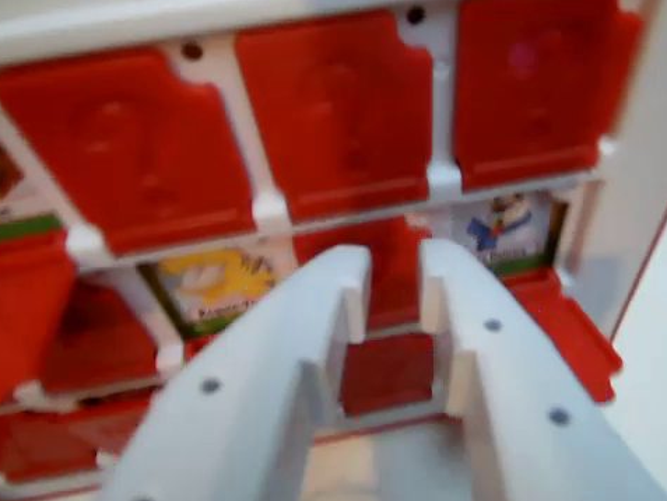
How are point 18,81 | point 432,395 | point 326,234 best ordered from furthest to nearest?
point 432,395 > point 326,234 > point 18,81

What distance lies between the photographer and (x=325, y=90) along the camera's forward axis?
7.0 centimetres

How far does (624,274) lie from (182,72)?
4.07 inches

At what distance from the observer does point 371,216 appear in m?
0.09

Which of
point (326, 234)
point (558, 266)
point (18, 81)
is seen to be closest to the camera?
point (18, 81)

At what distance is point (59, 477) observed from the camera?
145mm

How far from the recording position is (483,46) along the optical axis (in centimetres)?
6.6

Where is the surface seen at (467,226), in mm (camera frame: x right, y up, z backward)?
(30, 5, -105)

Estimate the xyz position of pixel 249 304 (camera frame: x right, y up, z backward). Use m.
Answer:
(-0.019, -0.012, -0.116)

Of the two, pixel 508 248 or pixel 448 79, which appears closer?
pixel 448 79

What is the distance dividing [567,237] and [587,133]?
3.1cm

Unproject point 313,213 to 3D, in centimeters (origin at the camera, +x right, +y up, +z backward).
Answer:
(-0.3, 0.7, -8.5)

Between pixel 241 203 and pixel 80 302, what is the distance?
40 millimetres

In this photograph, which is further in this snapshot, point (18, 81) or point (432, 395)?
point (432, 395)

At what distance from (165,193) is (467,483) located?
0.443 ft

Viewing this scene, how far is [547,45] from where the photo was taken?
67mm

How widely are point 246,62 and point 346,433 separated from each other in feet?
0.41

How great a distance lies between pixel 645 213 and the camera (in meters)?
0.10

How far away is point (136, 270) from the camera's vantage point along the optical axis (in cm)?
9.6

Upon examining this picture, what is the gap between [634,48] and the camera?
2.66 inches

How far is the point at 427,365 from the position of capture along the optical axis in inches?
5.12
